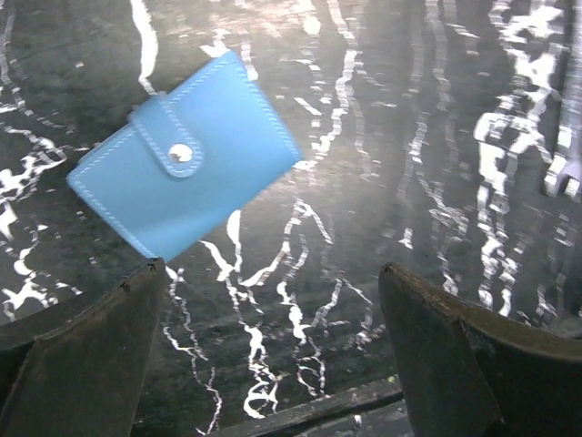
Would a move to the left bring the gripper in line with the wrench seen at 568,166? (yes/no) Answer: no
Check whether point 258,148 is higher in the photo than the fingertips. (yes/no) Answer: yes
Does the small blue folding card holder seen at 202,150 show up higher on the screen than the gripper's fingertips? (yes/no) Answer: yes
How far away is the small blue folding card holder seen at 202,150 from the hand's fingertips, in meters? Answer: 0.083 meters
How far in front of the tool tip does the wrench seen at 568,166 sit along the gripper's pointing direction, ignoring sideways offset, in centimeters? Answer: 15.1 centimeters
